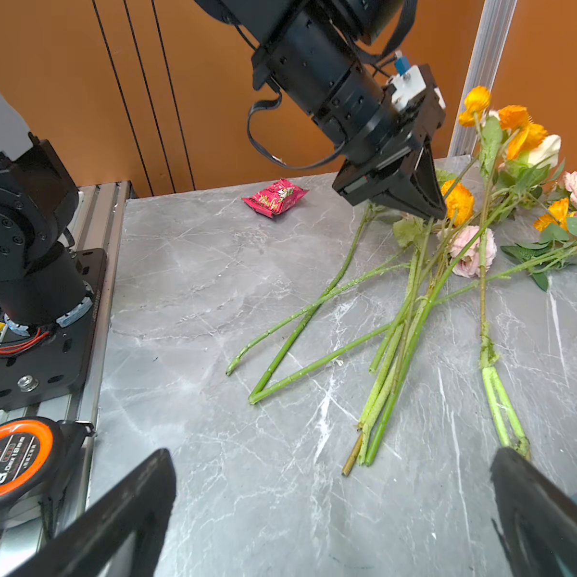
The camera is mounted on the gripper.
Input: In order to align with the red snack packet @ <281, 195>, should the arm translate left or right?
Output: left
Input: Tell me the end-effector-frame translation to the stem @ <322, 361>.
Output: left by 6 mm, down by 105 mm and forward by 167 mm
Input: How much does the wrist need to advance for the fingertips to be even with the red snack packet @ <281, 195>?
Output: 438 mm
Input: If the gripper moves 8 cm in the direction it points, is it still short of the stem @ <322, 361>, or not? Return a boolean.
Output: true
